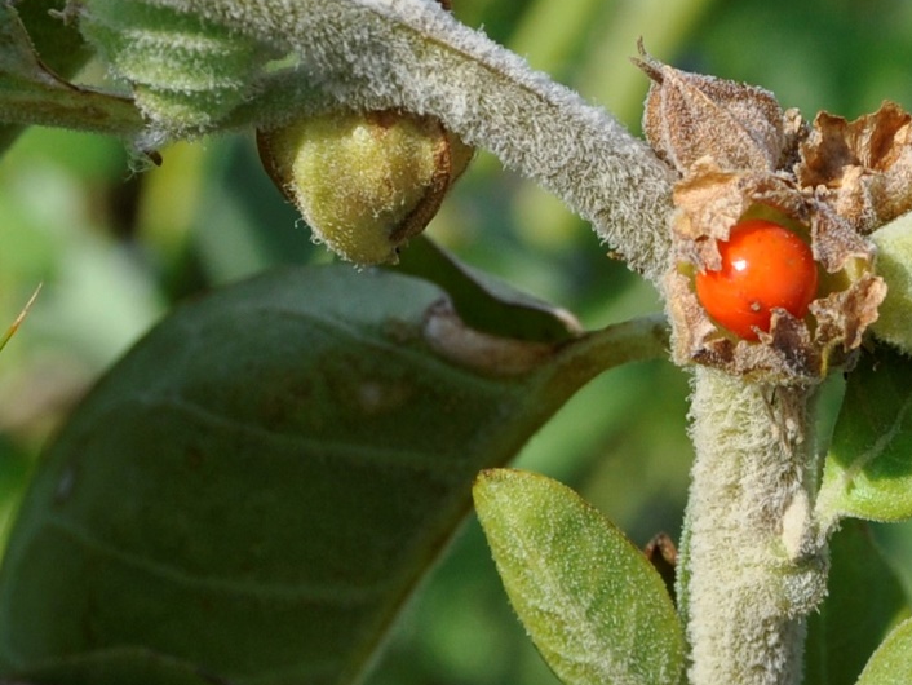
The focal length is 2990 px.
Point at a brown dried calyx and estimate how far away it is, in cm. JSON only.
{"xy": [791, 194], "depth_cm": 13.7}
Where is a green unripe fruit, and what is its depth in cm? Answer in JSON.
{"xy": [364, 177], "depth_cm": 14.3}
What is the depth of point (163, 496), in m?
0.18
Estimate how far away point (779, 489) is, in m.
0.14
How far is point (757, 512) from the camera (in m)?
0.14
